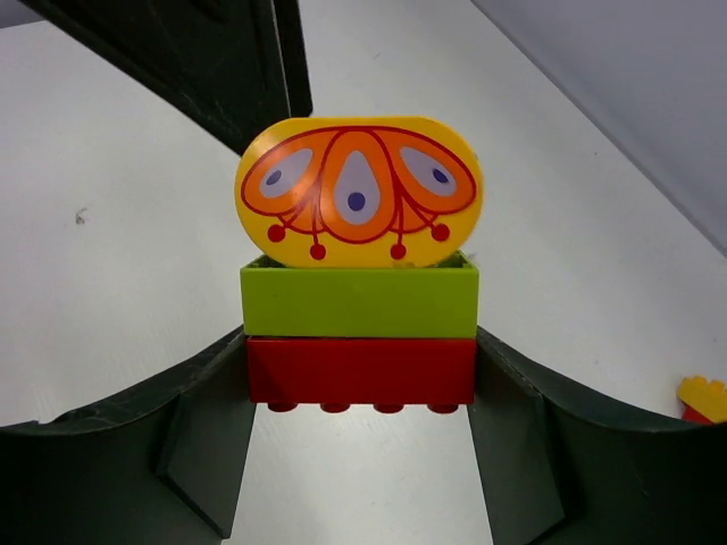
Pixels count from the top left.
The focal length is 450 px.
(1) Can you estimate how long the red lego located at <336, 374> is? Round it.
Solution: About 6 centimeters.
